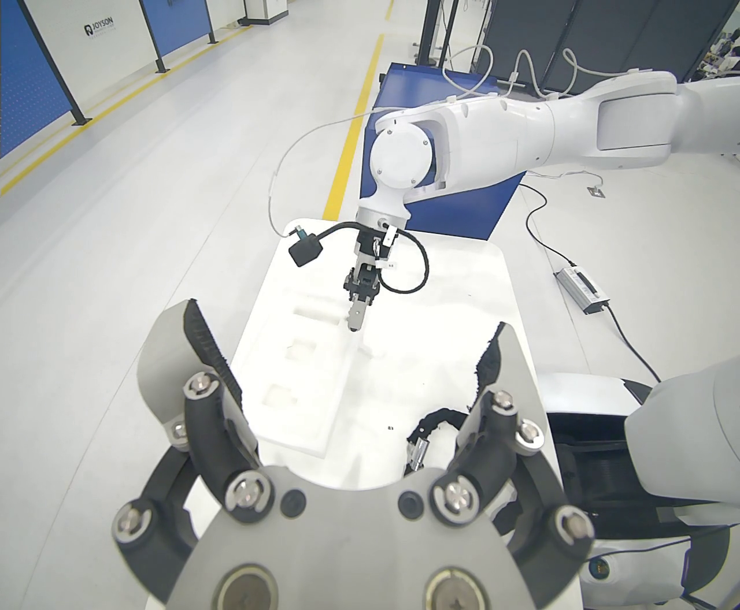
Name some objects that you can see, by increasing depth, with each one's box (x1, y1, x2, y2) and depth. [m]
1. white foam tray: [238, 293, 362, 457], 0.480 m
2. blue partition board: [360, 63, 524, 239], 0.777 m
3. silver power adapter: [555, 266, 609, 314], 1.384 m
4. black partition panel: [476, 0, 574, 83], 2.742 m

